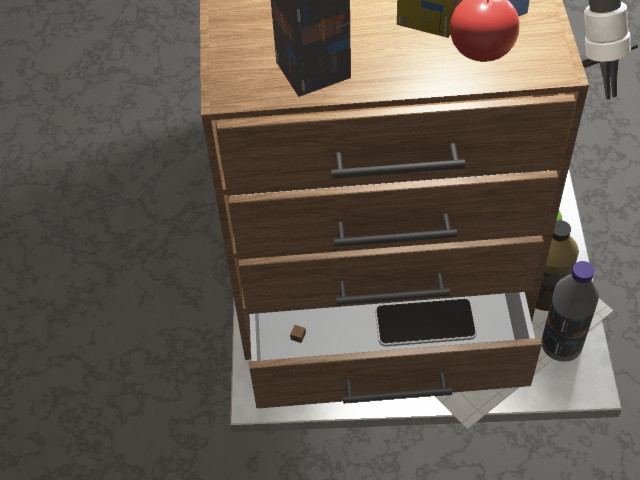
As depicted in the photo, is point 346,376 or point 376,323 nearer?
point 346,376

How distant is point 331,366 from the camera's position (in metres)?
1.519

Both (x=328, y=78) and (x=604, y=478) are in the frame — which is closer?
(x=328, y=78)

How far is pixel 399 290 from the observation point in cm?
152.3

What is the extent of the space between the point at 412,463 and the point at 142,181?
1.155m

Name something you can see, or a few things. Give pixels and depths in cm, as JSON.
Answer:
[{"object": "bottle", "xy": [570, 314], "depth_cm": 154.4}]

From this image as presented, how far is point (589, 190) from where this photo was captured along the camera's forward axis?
299.5 centimetres

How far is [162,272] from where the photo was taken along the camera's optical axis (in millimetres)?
2876

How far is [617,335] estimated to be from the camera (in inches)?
106.74

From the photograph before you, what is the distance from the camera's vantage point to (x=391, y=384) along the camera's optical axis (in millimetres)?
1576

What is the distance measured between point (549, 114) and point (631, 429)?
4.987 ft

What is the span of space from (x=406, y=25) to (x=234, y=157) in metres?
0.266

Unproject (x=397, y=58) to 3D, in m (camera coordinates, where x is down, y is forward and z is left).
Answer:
(-0.217, 1.264, -0.093)

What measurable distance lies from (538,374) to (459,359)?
17.9 cm

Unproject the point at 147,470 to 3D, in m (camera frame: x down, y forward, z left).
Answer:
(0.551, 2.533, 0.413)

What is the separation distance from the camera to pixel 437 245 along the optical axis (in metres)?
1.454

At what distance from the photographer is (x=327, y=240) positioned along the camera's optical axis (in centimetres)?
141.3
